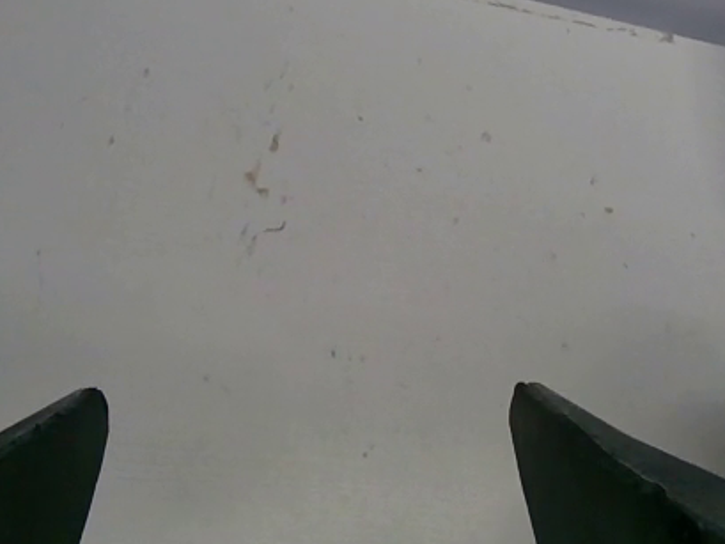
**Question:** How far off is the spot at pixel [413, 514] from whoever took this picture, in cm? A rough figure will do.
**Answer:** roughly 39 centimeters

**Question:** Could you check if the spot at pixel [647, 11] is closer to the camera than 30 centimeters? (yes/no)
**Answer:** no

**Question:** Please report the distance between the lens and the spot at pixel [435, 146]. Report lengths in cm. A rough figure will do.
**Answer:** roughly 51 centimeters

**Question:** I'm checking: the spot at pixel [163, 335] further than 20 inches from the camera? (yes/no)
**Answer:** no

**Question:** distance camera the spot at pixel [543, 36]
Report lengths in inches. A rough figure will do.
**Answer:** roughly 23 inches

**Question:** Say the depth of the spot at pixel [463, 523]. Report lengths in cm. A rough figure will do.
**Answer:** roughly 40 centimeters

